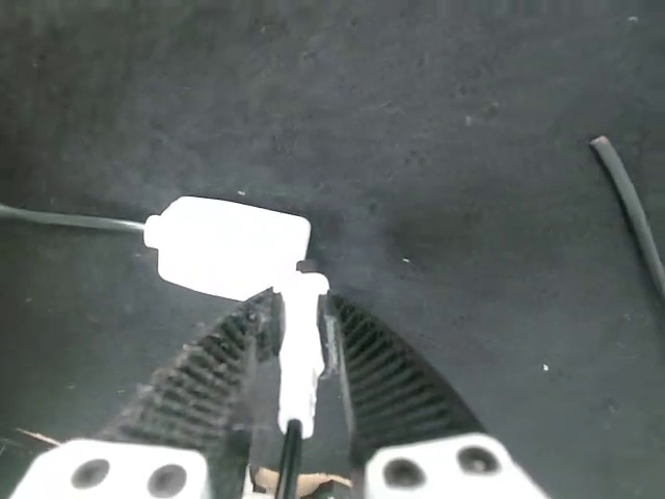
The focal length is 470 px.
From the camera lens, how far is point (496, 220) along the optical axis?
17.0 centimetres

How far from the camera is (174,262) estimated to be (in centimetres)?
16.6

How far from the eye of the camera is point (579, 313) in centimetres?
18.5

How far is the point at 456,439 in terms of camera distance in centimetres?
8.0

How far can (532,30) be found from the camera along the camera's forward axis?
0.144 meters

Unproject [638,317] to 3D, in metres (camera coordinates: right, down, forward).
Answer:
(0.122, 0.029, 0.185)

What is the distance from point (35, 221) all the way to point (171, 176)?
0.057 meters

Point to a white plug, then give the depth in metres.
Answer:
(298,355), 0.123 metres

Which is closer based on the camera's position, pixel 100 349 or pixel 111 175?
pixel 111 175

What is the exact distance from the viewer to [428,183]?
0.165 m

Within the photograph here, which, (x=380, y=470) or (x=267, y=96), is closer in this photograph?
(x=380, y=470)

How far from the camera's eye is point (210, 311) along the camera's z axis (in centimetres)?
19.1

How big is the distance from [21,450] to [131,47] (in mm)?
200

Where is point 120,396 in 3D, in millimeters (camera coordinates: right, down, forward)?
(-93, 69, 212)

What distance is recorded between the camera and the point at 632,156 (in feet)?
0.520

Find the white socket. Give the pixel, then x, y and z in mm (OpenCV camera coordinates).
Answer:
(230, 248), at (-33, 2, 161)

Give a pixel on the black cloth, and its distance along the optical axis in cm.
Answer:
[468, 104], 15.3 cm

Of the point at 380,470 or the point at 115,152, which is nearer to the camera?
the point at 380,470

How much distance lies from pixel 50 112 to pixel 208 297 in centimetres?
8.5

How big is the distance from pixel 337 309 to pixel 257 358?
28 mm
